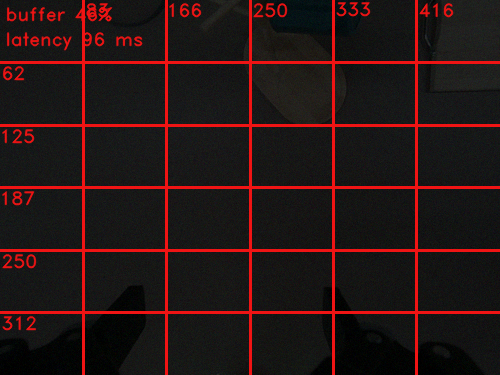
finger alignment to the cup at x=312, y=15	75 millimeters to the right, 236 millimeters up
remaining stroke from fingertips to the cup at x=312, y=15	183 millimeters
